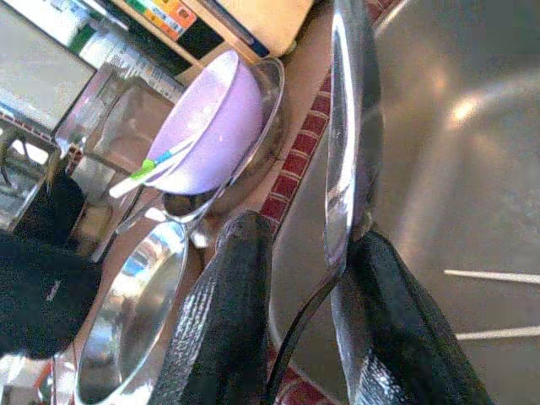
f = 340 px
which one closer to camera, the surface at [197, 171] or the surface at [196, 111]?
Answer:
The surface at [197, 171] is in front.
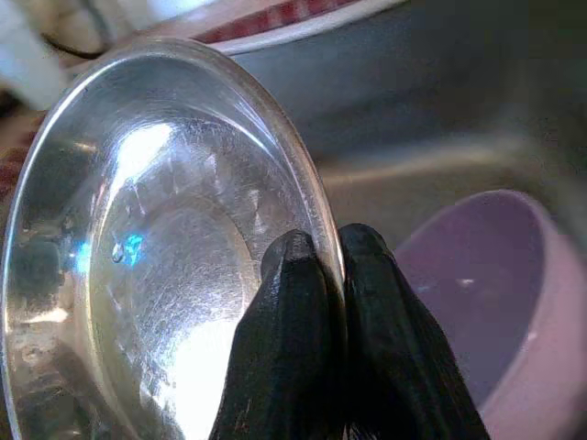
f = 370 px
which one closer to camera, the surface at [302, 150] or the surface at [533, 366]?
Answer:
The surface at [302, 150] is in front.
